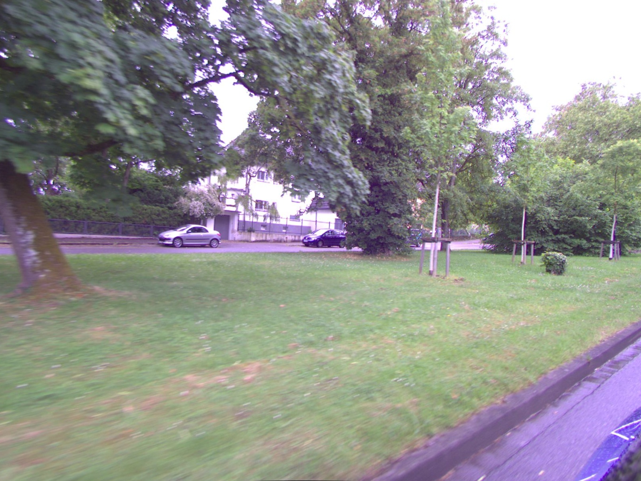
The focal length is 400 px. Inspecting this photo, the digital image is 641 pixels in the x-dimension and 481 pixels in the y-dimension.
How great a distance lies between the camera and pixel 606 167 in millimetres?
21039

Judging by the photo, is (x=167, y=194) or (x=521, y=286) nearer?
(x=521, y=286)

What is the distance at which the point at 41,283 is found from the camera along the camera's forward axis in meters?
5.63

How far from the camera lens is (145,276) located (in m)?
8.77

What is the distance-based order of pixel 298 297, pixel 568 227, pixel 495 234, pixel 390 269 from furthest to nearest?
pixel 495 234 → pixel 568 227 → pixel 390 269 → pixel 298 297

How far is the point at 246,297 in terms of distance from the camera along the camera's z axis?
733cm

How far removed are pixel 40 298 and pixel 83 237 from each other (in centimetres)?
2112

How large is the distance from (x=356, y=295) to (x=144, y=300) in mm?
3728

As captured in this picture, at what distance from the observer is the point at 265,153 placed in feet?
65.5

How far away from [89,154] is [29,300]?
2913 mm

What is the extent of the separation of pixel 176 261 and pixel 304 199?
673cm

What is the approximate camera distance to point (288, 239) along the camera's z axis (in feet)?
117

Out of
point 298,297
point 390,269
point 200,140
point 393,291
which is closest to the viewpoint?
point 200,140

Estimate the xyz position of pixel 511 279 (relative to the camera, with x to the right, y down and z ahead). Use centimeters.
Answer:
(532, 104, 1136)

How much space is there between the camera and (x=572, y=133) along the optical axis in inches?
1806

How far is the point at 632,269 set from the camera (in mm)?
14854

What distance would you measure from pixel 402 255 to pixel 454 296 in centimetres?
1111

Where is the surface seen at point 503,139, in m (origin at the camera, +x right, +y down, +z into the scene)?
(12.83, -6.81, 28.40)

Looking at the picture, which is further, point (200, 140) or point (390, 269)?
point (390, 269)

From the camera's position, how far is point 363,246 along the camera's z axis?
18550 millimetres

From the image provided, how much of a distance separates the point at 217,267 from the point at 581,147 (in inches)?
1709

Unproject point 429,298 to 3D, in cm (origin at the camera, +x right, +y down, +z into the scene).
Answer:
(206, 106, 766)

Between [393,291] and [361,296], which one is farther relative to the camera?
[393,291]
